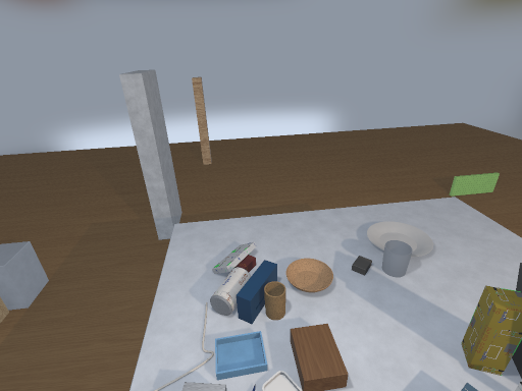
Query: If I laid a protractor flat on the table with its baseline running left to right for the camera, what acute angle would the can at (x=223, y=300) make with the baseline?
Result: 66 degrees
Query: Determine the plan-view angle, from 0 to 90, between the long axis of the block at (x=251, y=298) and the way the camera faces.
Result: 30 degrees
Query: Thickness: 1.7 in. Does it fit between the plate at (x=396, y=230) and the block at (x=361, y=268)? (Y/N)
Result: Y
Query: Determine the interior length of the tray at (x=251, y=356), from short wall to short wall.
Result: 4.0 in
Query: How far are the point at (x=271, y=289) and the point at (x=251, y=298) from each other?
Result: 3.0 in
